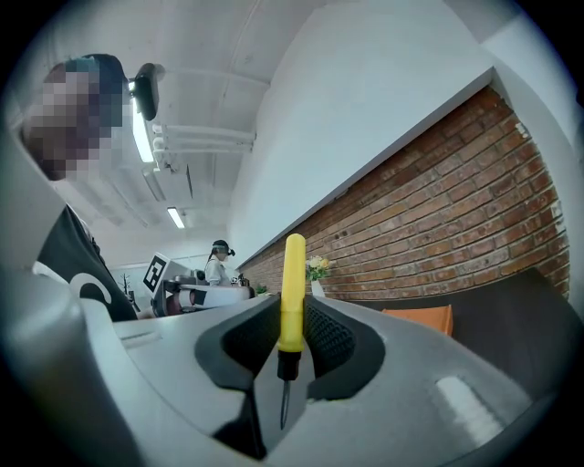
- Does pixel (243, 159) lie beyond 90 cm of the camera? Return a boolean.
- true
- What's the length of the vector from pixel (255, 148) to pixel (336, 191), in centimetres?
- around 146.0 cm
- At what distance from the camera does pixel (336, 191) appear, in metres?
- around 0.740 m
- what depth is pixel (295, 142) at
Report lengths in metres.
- around 0.934 m
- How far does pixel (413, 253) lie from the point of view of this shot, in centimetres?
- around 50.8 cm
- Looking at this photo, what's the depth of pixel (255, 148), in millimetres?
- around 1636 mm
